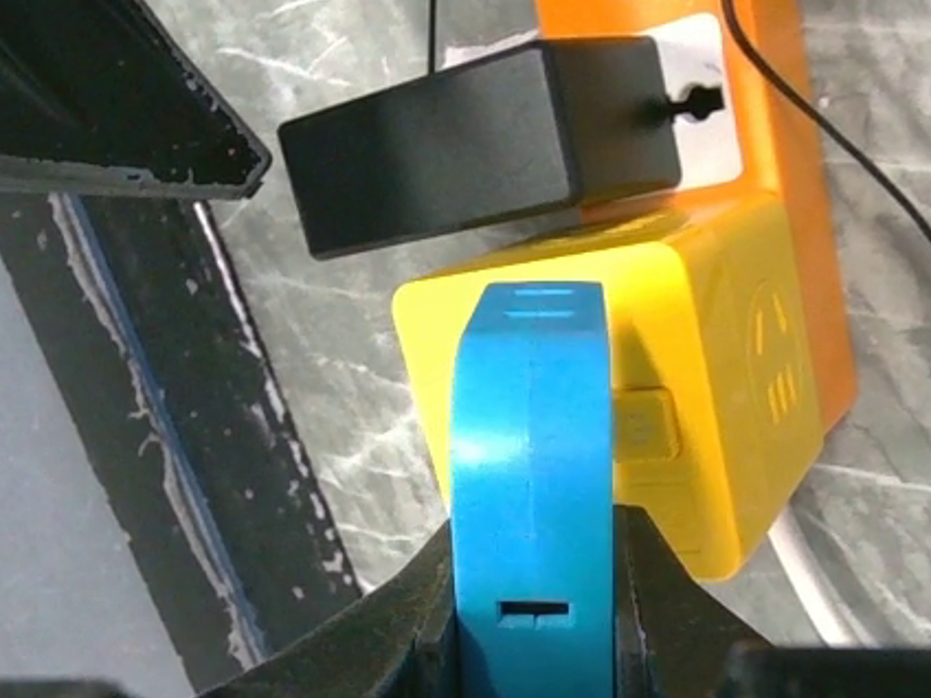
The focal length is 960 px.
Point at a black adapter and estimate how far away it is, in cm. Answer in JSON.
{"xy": [528, 134], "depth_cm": 17.1}
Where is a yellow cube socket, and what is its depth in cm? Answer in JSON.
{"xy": [697, 266], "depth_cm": 15.1}
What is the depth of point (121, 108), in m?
0.174
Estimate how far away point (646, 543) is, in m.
0.121
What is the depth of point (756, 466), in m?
0.168
